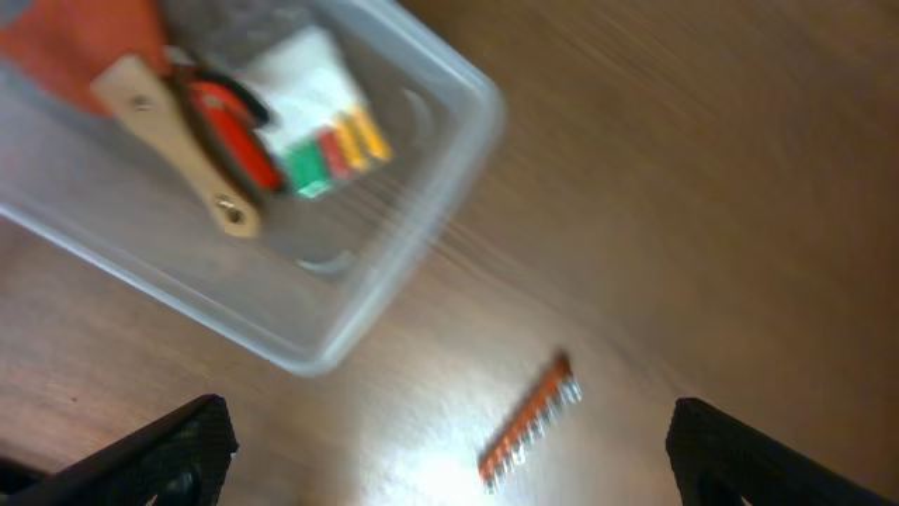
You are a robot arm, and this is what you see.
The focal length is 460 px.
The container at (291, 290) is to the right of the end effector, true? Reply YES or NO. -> NO.
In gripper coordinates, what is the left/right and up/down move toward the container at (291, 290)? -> 11.6 centimetres to the left, 9.6 centimetres down.
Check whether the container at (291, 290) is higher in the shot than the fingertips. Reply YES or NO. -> YES.
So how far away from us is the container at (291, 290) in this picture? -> 34.0 centimetres.
